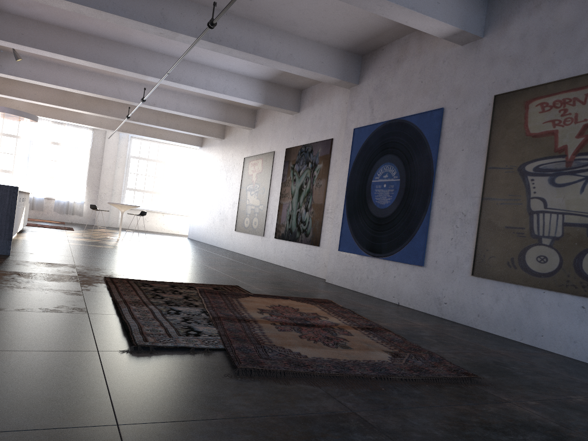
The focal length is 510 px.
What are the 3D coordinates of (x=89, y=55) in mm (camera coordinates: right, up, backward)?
(-4214, 3267, -9460)

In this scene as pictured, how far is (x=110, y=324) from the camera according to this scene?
3714mm

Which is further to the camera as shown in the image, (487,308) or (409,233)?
(409,233)

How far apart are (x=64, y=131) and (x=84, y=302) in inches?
692

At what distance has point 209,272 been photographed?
26.7 feet

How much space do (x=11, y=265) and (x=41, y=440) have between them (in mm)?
5111

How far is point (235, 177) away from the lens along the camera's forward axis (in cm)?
1504

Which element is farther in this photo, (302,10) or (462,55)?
(302,10)

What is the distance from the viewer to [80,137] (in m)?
19.7

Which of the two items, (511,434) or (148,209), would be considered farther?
(148,209)

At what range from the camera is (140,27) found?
24.1 feet

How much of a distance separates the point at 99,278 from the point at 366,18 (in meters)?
5.01

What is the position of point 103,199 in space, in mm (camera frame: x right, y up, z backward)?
(-8399, 1271, -20141)

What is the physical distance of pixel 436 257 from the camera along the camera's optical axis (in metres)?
6.50

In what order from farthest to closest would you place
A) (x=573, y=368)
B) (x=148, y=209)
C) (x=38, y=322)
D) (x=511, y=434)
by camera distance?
1. (x=148, y=209)
2. (x=573, y=368)
3. (x=38, y=322)
4. (x=511, y=434)

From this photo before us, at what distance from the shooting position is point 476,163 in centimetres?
607

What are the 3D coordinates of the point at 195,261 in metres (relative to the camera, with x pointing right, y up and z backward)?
(-2.31, -0.57, -9.76)

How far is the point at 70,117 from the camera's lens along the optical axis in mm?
17110

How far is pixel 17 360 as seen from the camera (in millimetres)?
2651

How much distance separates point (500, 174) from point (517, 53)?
137cm

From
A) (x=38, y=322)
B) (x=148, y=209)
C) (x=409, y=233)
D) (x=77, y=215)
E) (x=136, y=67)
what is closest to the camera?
(x=38, y=322)

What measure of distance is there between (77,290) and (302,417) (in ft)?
11.3

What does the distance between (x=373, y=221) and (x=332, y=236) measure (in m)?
1.30
